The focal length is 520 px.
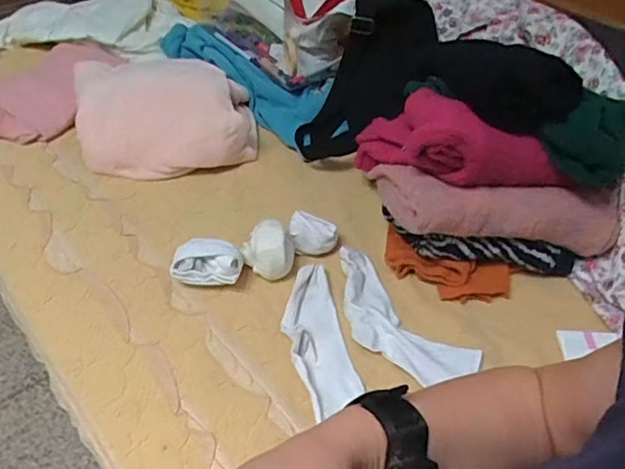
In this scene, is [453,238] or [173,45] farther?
[173,45]

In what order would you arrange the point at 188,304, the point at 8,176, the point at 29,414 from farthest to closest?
the point at 29,414 > the point at 8,176 > the point at 188,304

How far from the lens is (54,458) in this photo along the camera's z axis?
0.94 metres

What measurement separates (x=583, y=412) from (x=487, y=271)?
398mm

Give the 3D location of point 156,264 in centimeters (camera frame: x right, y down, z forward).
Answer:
(-22.5, 4.3, 74.7)

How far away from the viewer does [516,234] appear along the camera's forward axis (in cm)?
67.8

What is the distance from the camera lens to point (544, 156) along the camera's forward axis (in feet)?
2.18

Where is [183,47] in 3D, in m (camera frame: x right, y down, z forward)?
(-0.266, -0.384, 1.059)

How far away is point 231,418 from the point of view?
0.59 metres

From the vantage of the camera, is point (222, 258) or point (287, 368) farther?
point (222, 258)

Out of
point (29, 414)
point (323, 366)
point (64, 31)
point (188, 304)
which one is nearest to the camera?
point (323, 366)

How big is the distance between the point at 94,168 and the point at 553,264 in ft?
2.43

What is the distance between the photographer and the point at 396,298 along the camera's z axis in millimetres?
727

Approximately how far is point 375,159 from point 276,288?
0.25 m

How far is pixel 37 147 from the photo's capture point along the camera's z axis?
0.90m

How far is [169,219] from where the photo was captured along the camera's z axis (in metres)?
0.83

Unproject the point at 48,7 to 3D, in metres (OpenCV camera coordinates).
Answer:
(-0.599, -0.516, 1.169)

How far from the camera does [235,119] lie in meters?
0.88

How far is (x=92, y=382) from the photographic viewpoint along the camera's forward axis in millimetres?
622

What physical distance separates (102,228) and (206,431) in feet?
1.21

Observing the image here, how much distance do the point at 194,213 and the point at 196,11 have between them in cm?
61.3

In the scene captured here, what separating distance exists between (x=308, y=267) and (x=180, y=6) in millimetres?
820

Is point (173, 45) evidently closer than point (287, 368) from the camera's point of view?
No
